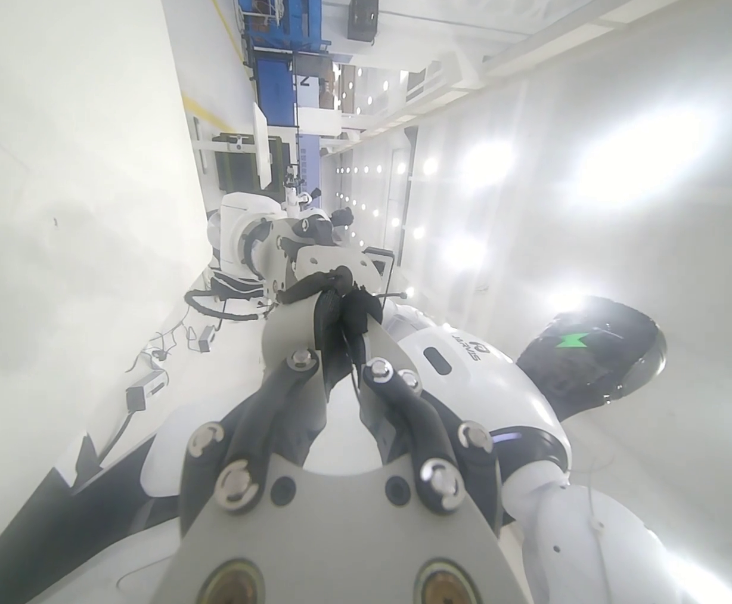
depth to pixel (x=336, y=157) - 7.04 m.
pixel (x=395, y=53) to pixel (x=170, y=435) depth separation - 4.09 m.
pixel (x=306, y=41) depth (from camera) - 4.12 m.
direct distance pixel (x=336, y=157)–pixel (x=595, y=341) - 7.70 m.
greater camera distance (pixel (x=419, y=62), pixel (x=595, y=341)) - Pixel (x=419, y=62).
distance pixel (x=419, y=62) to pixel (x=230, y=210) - 5.98 m.
